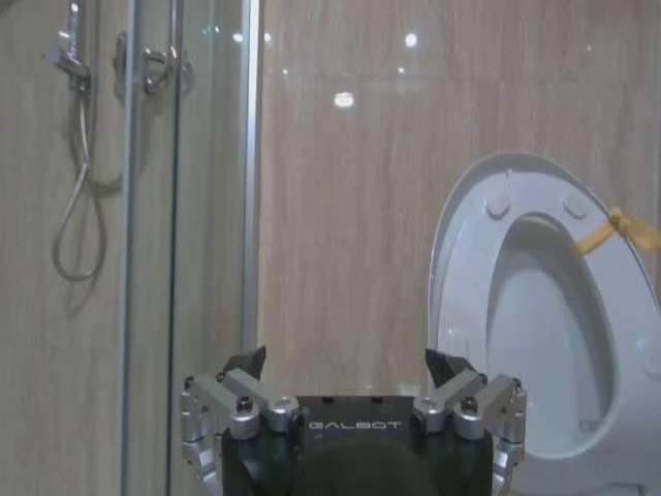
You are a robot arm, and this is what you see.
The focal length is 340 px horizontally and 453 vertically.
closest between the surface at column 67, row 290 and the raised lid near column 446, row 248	The raised lid near column 446, row 248
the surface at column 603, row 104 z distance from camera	0.906 meters
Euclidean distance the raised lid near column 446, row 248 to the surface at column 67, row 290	1.033 meters
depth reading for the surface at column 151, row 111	0.559 meters
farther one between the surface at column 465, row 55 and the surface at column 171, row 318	The surface at column 465, row 55
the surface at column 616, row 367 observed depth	0.529 meters
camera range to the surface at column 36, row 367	0.945 meters
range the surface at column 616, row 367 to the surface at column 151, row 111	0.824 meters
